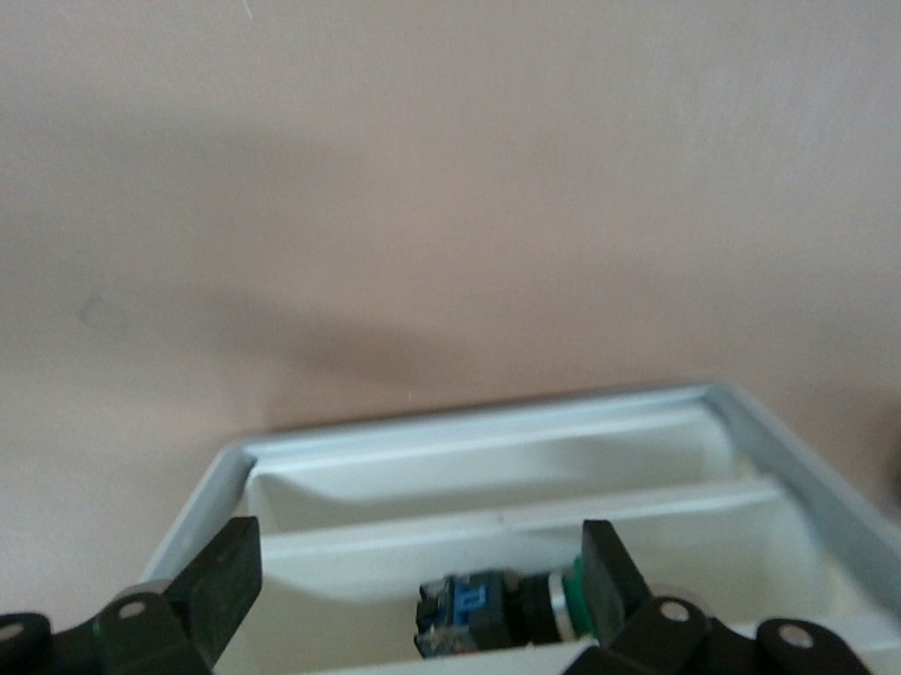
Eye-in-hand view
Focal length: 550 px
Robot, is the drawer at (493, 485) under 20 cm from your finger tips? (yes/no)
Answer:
yes
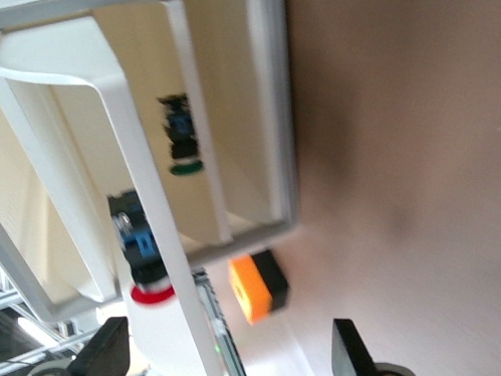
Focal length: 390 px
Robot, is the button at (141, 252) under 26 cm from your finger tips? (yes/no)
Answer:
yes
